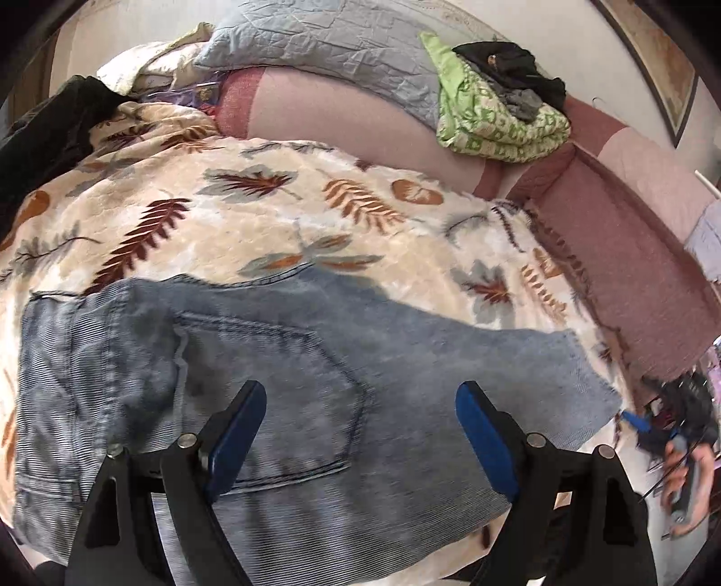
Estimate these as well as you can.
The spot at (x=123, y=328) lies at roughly 120 mm from the camera.
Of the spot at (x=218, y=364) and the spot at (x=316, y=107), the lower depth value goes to the spot at (x=218, y=364).
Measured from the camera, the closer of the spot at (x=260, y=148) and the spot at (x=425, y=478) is the spot at (x=425, y=478).
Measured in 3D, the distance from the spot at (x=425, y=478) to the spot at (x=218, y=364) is 150 mm.
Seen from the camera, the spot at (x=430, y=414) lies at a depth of 200 mm.
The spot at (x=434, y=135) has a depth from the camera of 559 mm.
